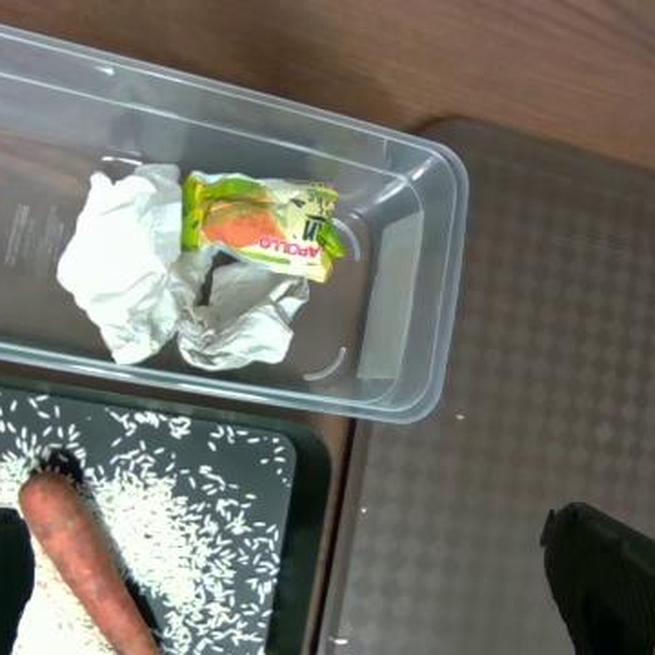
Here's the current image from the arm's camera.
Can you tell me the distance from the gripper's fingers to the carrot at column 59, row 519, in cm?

Approximately 23.4 cm.

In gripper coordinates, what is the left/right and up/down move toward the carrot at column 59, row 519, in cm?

Left: 11.1 cm and down: 14.1 cm.

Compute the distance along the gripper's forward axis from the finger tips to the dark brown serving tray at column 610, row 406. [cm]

Approximately 26.1 cm.

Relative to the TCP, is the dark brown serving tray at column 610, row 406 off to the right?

Yep.

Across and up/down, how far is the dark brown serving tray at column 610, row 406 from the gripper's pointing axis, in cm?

Right: 21.8 cm and down: 14.8 cm.

